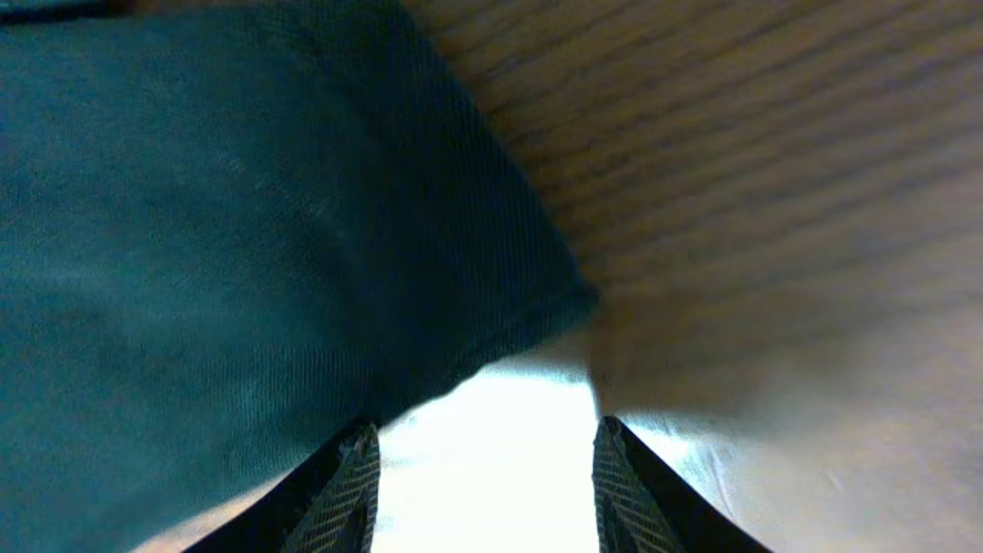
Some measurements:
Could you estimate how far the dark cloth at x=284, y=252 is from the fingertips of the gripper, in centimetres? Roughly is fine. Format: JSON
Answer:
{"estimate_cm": 6}
